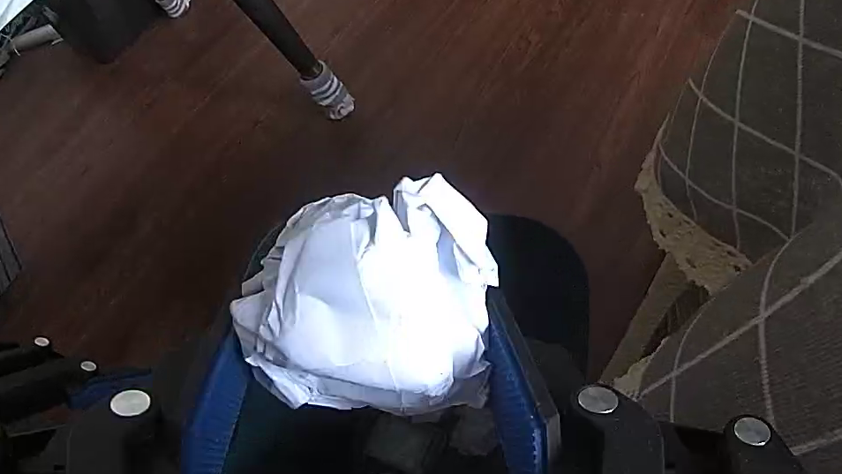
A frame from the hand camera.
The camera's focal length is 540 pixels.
How far away from the viewer does the crumpled white paper ball sit? Reply in plain English. 3.5 in.
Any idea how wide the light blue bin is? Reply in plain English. I can't find the light blue bin in this picture.
